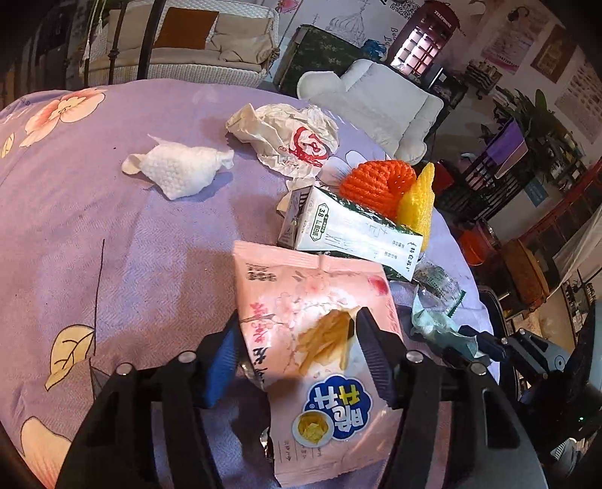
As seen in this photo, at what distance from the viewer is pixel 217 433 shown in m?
0.09

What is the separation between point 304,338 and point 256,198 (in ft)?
0.43

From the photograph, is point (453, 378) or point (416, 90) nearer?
point (453, 378)

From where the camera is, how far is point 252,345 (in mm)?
96

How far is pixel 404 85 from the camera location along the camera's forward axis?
1.29m

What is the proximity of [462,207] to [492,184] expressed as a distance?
33.3 centimetres

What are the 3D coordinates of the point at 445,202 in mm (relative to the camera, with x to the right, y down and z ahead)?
(1026, -362, 1402)

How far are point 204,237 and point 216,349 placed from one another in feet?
0.31

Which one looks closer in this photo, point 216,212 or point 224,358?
point 224,358

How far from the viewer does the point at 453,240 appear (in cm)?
30.6

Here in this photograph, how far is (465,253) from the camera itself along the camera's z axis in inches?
54.45

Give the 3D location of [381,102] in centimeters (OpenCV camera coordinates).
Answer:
(57.9, -109.9, 135.6)

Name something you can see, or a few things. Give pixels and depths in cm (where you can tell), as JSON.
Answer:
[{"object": "flattened milk carton", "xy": [354, 233], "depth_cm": 16.0}, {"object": "pink snack bag", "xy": [316, 339], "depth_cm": 11.1}, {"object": "red logo", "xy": [300, 146], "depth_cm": 21.9}, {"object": "wadded white tissue", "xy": [181, 171], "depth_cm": 14.7}, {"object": "orange foam net", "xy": [376, 181]}]

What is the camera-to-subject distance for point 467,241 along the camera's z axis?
4.500 ft

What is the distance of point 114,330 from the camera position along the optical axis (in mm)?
92

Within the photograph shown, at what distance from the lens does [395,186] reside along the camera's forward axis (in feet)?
0.68

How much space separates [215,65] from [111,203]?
1.14 meters

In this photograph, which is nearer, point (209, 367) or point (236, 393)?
point (209, 367)
